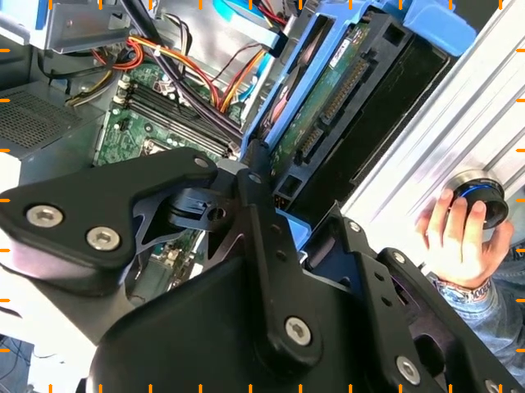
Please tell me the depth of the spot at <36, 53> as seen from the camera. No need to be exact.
Its depth is about 381 mm.
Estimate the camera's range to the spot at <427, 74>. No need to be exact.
Maybe 102 mm.
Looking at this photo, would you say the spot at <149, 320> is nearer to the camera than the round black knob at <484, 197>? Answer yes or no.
Yes.
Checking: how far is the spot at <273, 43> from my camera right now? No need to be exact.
Roughly 181 mm from the viewpoint.
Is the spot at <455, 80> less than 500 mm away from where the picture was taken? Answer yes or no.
Yes.
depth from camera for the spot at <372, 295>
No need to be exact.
Depth: 85 mm.
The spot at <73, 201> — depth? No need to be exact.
Its depth is about 71 mm.
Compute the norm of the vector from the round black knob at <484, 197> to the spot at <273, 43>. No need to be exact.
Best guess: 343 mm.
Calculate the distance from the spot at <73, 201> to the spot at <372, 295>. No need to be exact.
Roughly 77 mm in a straight line.
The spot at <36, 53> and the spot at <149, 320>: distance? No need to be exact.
It comes to 448 mm.
